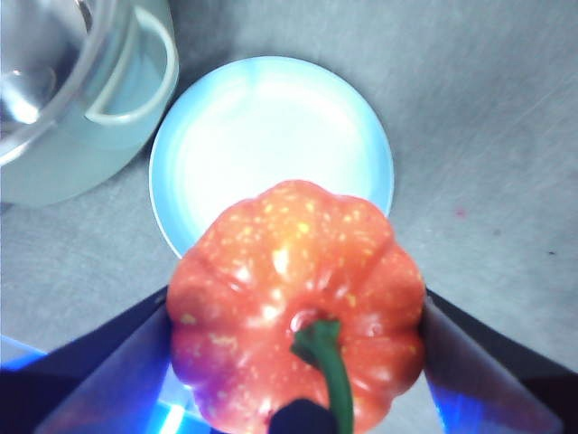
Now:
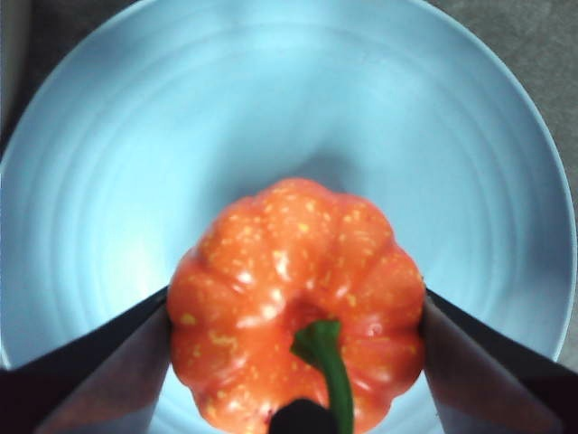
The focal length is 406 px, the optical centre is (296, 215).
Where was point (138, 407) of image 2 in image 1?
on the gripper
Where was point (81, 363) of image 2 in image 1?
on the gripper
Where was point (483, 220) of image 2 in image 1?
[360, 163]
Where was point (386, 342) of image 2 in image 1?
moved
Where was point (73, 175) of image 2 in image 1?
[182, 139]
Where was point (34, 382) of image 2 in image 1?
on the gripper
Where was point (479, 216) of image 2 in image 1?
[358, 162]
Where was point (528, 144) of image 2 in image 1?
[373, 127]
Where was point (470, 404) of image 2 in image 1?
on the gripper
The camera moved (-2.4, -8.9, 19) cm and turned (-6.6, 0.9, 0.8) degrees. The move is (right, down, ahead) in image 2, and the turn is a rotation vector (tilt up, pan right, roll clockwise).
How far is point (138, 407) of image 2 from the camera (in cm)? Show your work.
Match in image 1: it moves with the camera, so can't triangulate
Depth by eye ≈ 10.1 cm
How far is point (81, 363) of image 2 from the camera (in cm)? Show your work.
Match in image 1: it moves with the camera, so can't triangulate
Depth by eye ≈ 8.2 cm
